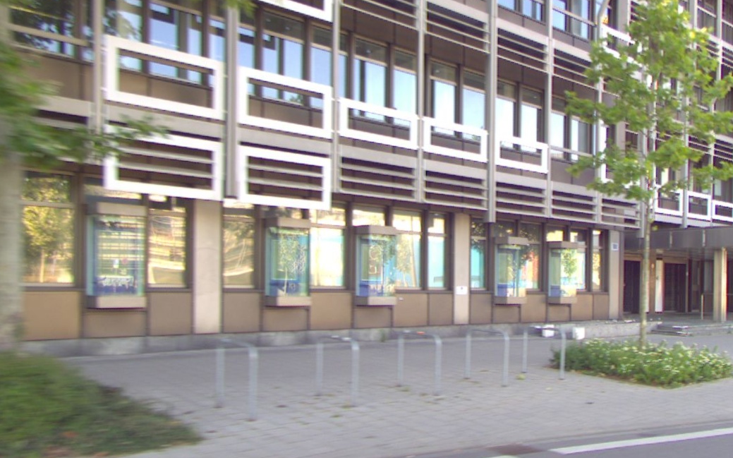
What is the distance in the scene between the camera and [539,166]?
19918 mm

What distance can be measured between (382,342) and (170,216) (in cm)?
547

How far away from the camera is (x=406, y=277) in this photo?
1838 centimetres

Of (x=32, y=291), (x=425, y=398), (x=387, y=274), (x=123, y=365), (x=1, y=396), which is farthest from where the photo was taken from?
(x=387, y=274)

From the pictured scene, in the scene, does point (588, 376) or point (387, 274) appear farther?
point (387, 274)

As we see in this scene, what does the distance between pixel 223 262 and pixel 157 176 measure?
2160mm

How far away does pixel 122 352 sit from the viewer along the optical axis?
13.8 meters

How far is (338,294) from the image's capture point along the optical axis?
16.8 metres

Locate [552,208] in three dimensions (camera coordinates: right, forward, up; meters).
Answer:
(5.87, 21.86, 0.62)

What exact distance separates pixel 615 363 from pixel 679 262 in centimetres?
2272

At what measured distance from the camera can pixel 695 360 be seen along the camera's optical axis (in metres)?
12.4

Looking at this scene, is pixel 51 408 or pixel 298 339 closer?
pixel 51 408

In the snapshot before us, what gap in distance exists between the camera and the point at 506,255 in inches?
805

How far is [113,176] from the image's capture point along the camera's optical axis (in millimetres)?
14037

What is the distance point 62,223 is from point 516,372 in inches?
348

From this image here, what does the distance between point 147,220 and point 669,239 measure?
18.7 metres

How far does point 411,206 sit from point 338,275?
9.25 ft

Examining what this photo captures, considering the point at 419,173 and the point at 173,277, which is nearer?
the point at 173,277

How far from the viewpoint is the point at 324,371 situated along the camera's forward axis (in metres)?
11.5

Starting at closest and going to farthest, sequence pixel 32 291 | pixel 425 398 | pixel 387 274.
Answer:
pixel 425 398, pixel 32 291, pixel 387 274

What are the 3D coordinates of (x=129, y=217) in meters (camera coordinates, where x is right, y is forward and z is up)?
(-4.52, 13.79, 0.20)

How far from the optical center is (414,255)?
18.6m

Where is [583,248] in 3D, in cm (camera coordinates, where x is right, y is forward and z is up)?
(787, 2498, -69)
